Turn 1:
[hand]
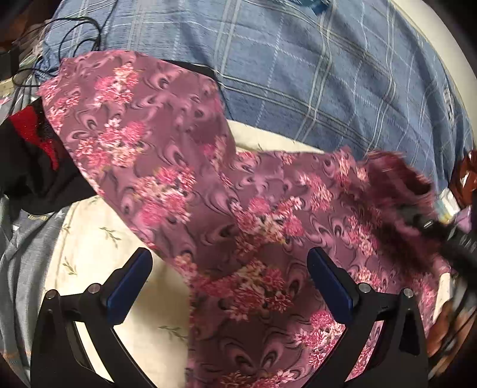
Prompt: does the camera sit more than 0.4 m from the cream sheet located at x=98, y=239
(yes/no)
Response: no

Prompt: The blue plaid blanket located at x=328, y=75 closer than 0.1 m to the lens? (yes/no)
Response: no

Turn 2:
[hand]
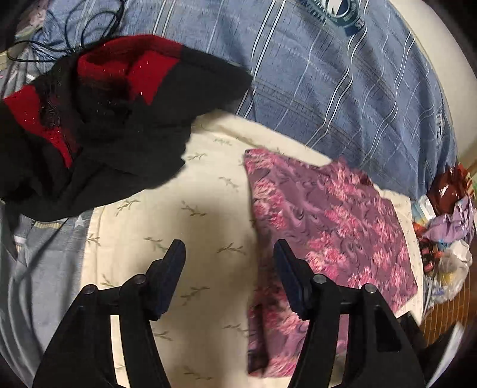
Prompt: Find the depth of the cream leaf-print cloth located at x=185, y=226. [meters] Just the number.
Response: 0.168

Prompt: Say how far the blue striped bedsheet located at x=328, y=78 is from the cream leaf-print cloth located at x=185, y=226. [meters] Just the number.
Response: 0.310

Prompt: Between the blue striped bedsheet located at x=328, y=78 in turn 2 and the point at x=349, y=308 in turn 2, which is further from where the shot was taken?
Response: blue striped bedsheet located at x=328, y=78 in turn 2

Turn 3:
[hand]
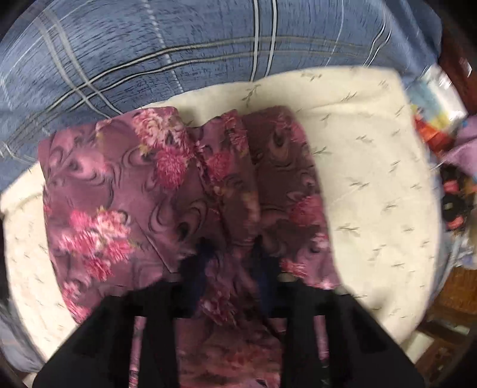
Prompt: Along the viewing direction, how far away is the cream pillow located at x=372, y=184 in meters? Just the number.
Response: 0.150

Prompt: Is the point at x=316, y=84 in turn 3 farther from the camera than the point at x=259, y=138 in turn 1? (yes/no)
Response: no

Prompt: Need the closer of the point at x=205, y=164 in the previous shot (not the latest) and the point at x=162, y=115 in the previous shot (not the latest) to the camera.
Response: point at x=162, y=115 in the previous shot (not the latest)

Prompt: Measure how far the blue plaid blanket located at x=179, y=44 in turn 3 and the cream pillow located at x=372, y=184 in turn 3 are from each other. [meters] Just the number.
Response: 0.222

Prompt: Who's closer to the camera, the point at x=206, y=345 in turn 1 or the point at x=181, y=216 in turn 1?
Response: point at x=206, y=345 in turn 1

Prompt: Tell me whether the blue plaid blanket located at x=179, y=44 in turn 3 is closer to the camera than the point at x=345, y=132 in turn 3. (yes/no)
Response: yes

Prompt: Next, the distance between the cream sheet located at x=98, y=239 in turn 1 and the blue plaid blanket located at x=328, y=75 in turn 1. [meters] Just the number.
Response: 0.469

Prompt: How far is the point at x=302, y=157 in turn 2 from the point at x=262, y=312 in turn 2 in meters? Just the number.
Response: 0.257

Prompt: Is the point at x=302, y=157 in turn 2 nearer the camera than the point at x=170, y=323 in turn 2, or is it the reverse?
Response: point at x=170, y=323 in turn 2

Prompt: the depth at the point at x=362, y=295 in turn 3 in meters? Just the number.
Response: 0.130

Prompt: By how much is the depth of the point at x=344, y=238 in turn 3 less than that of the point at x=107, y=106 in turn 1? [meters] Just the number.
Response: 0.052

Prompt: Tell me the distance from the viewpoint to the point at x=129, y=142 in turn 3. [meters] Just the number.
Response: 0.106

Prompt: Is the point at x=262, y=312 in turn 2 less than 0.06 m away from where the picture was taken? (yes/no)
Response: no

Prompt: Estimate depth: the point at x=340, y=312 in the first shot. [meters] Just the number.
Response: 0.061

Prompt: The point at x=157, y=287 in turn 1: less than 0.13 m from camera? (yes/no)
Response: no

